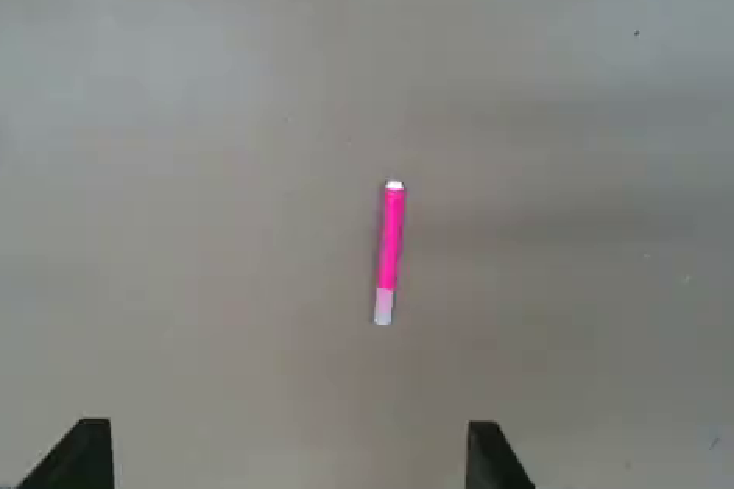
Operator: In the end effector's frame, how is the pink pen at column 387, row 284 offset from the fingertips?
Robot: Right 5.7 centimetres, down 4.3 centimetres, forward 38.7 centimetres.
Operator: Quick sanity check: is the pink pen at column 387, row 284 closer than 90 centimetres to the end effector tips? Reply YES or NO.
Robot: YES.
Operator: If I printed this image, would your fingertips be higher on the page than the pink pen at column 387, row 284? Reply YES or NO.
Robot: NO.
